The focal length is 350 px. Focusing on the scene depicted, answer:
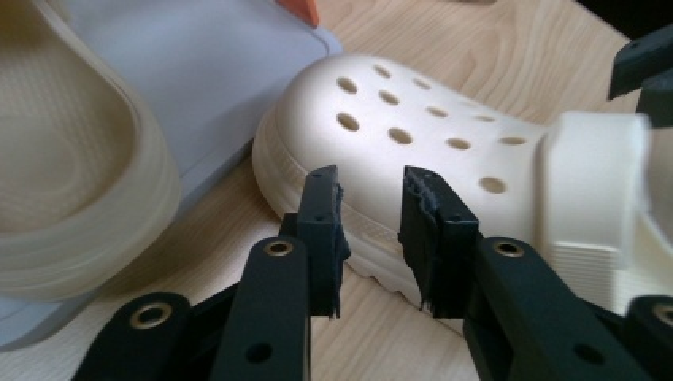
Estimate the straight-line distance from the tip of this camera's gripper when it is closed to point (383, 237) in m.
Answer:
0.033

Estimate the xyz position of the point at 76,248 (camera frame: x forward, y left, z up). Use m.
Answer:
(0.105, 0.080, -0.018)

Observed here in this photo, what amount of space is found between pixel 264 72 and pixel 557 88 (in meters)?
0.256

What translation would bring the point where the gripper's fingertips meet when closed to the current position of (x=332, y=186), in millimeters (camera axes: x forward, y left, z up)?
(-19, 11, 3)

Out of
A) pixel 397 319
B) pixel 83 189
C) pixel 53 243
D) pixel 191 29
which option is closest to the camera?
pixel 53 243

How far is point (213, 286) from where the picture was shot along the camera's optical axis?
0.160 metres

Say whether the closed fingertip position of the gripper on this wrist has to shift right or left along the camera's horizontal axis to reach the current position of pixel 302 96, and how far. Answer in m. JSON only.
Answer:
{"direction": "left", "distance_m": 0.024}

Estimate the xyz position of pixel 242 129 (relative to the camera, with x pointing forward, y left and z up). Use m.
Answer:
(0.191, 0.053, 0.034)

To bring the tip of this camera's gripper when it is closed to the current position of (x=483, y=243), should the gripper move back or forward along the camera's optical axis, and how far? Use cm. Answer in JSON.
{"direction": "back", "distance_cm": 3.8}

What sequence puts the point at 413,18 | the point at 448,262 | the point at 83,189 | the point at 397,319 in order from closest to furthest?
the point at 448,262 → the point at 83,189 → the point at 397,319 → the point at 413,18

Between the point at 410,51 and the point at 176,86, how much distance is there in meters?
0.176

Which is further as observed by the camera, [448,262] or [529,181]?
[529,181]

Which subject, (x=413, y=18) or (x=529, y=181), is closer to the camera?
(x=529, y=181)

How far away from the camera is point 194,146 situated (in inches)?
7.09

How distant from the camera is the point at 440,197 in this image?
0.278ft

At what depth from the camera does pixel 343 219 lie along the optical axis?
14.3 centimetres

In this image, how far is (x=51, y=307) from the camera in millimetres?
132

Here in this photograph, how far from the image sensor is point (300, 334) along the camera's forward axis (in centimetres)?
5.2

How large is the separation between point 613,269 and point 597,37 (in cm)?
36.6

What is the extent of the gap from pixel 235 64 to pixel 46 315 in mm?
155

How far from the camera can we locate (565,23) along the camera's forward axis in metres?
0.358

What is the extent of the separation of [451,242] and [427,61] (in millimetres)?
231

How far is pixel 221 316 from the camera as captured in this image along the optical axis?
6.9 centimetres

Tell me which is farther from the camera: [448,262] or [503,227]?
[503,227]

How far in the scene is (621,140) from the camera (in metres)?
0.116

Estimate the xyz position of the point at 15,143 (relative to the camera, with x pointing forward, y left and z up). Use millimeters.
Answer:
(127, 119, 17)

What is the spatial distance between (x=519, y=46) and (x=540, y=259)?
31.4 cm
